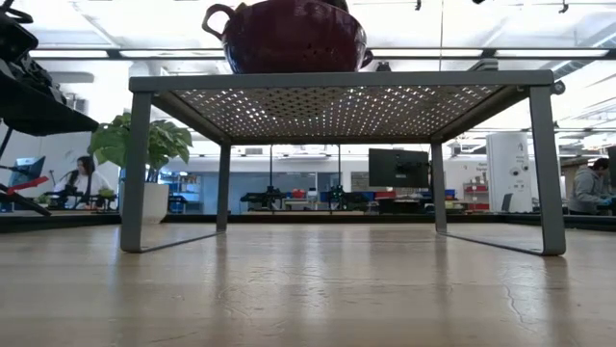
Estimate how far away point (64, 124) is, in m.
0.368
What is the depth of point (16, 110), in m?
0.294
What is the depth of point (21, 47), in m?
0.347
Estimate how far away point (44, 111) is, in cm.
30.4
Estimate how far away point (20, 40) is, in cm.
34.0
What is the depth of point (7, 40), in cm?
32.6
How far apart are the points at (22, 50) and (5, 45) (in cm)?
2.2
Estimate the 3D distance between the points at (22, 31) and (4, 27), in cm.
2.3
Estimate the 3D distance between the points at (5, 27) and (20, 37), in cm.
2.6
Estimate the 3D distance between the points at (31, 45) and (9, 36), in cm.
2.8
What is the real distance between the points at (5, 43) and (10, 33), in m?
0.013
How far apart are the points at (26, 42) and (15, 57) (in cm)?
2.0
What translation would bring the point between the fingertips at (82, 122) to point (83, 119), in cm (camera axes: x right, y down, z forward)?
-1.8, -0.9, 2.6
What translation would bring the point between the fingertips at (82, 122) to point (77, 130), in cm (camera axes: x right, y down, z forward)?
-2.4, 0.5, 2.5
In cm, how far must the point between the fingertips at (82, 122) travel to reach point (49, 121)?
3.5
